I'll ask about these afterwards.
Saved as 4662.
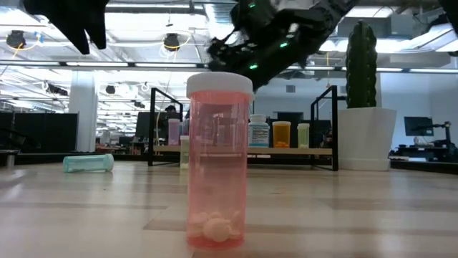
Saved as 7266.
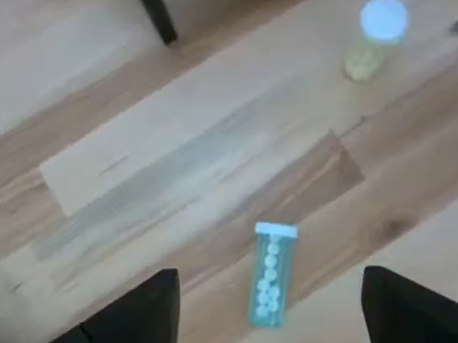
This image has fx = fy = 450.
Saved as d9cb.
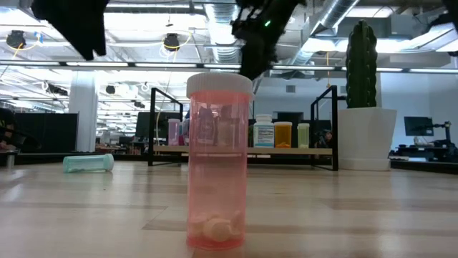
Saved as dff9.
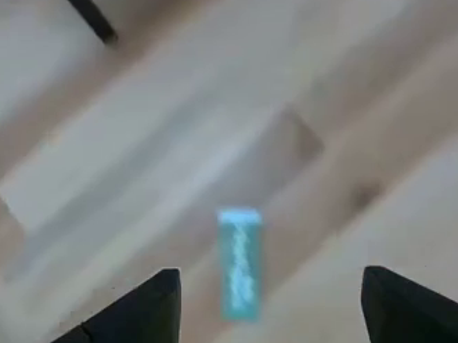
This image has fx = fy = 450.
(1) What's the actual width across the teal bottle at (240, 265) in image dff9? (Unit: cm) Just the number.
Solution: 2.4
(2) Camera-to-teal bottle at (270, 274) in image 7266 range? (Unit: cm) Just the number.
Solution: 28.1
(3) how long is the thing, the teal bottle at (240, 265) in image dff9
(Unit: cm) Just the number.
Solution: 6.8
